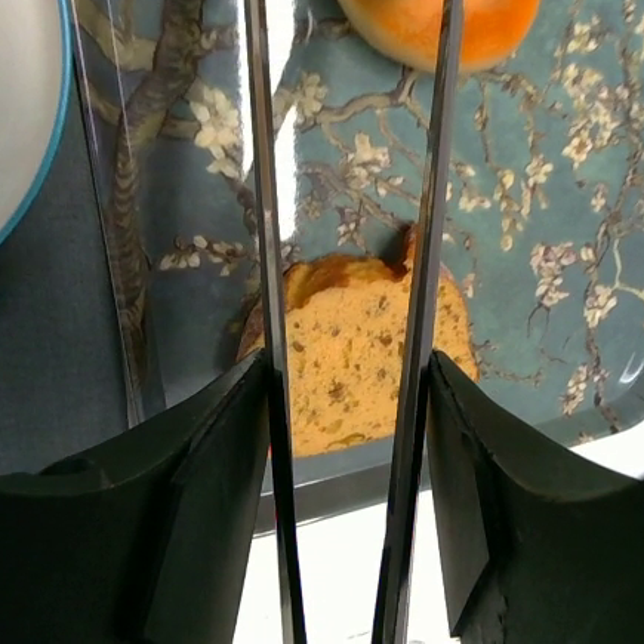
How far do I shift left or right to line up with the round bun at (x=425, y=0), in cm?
Roughly 2.4 cm right.
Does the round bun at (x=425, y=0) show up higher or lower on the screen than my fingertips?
In the 2D image, the round bun at (x=425, y=0) appears higher than the fingertips.
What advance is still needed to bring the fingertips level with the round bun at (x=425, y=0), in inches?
The round bun at (x=425, y=0): 5.2 in.
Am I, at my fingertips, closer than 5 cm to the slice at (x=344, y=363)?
No
